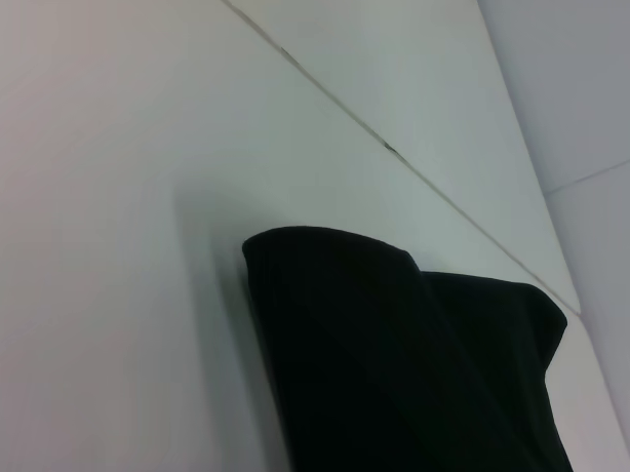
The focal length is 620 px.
Q: From this vantage point, how far off is pixel (188, 348), in cm? Tell me briefly.
A: Estimated at 18.8 centimetres.
Q: Is pixel (46, 376) less than 6 centimetres away from where the picture was taken? (yes/no)
A: No.
Q: Give me the depth of pixel (252, 281). Answer in cm. Tell me briefly.
A: Maybe 22.8 centimetres.
Q: What's the camera's distance to pixel (124, 339), in cm? Tell me briefly.
A: I'd estimate 16.9 centimetres.
Q: Please determine how far apart pixel (46, 376) and pixel (124, 339) are. Answer in cm. Tell me briefly.
A: About 2.6 centimetres apart.
Q: Range to pixel (559, 398), in cm? Tell me briefly.
A: Looks like 53.2 centimetres.
